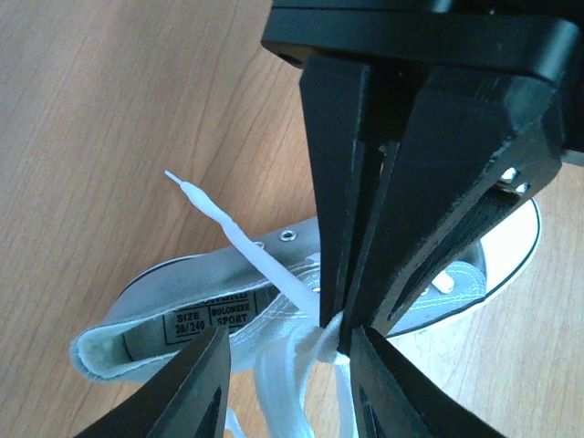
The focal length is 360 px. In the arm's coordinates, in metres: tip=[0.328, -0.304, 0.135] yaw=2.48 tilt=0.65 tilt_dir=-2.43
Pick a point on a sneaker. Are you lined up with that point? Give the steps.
Sneaker: pixel (189, 294)
Spot straight below the gripper: (269, 328)
Error right in the image ≈ -0.035 m
Error up in the image ≈ 0.014 m
Image right, in the arm's axes = (cos(yaw), sin(yaw)) = (cos(2.48), sin(2.48)) = (-0.789, 0.614)
Image up, in the arm's axes = (-sin(yaw), cos(yaw)) = (-0.614, -0.789)
Move = error right × image right + error up × image up = -0.035 × (-0.789, 0.614) + 0.014 × (-0.614, -0.789) = (0.019, -0.033) m
Goal = tip + move = (0.328, -0.304) + (0.019, -0.033) = (0.347, -0.337) m
Length of the move = √(0.019² + (-0.033)²) = 0.038 m
Lined up (within 0.02 m)? 0.038 ≥ 0.02, so no
